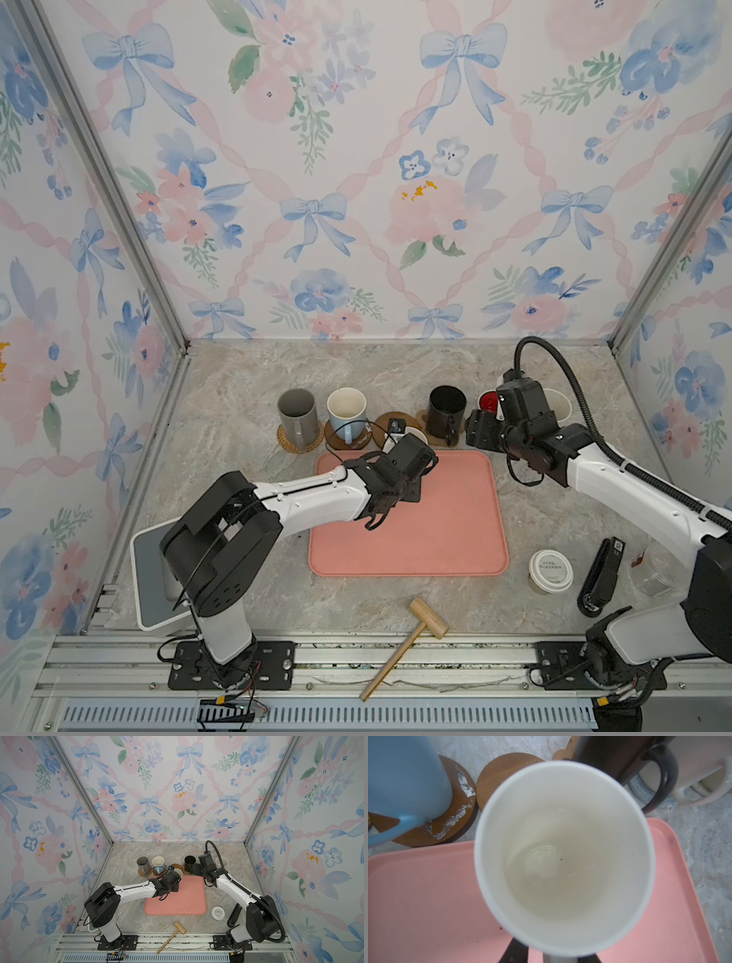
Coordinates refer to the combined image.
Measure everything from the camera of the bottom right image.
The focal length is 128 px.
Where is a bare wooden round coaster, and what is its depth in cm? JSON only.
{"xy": [503, 775], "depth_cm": 16.3}
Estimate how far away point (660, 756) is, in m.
0.10
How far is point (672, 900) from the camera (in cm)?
17.1
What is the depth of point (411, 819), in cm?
11.5
